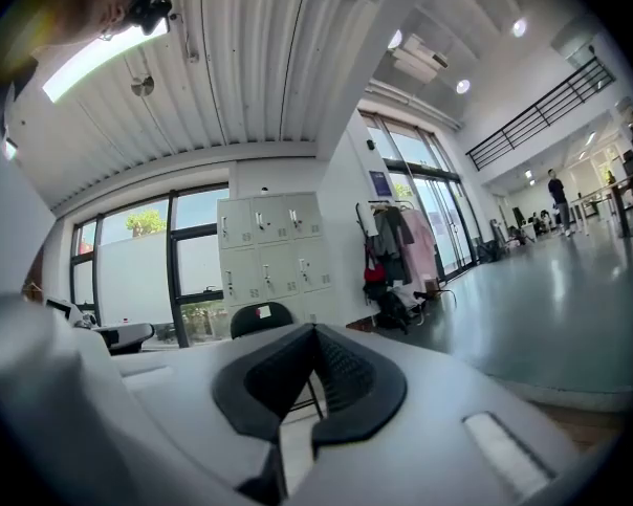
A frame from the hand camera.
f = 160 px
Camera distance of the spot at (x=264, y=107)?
about 1.32 meters
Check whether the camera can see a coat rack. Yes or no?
yes
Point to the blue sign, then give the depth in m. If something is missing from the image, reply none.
(x=380, y=182), 2.27 meters
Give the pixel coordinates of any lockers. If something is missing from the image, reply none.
(x=270, y=246)
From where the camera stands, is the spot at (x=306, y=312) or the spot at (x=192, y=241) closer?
the spot at (x=306, y=312)
